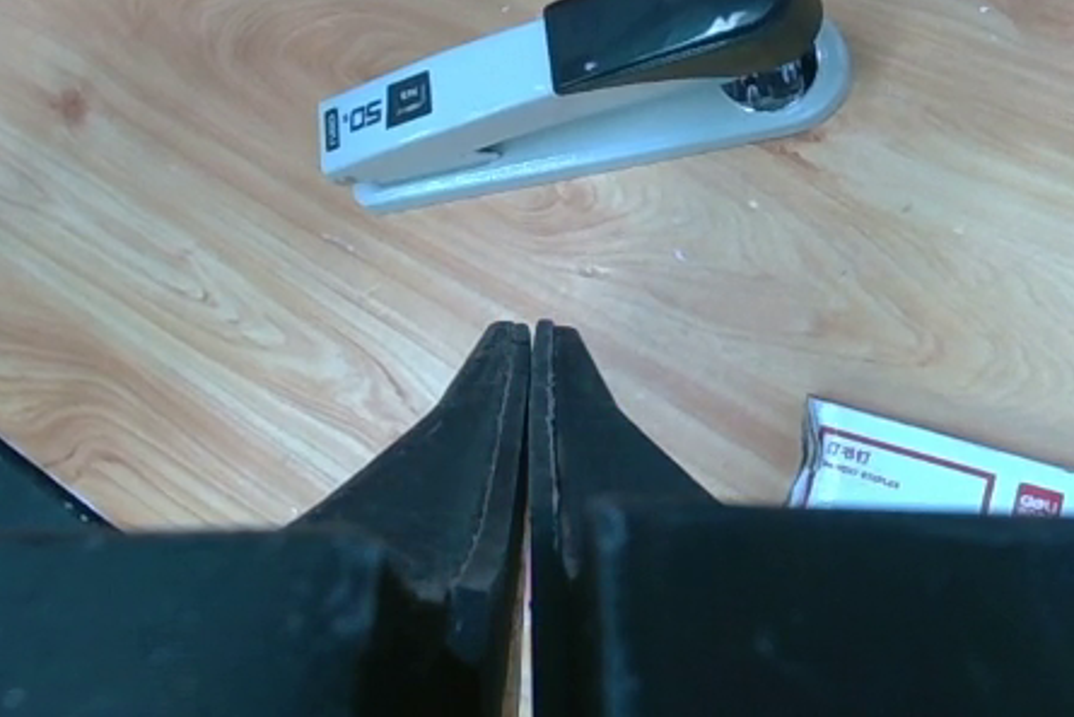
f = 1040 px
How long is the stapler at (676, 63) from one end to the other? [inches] 5.6 inches.
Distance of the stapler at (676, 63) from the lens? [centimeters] 25.1 centimeters or so.
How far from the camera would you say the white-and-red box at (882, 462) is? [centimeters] Roughly 25.6 centimeters.
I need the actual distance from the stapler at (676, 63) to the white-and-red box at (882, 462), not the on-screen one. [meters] I get 0.111 meters.
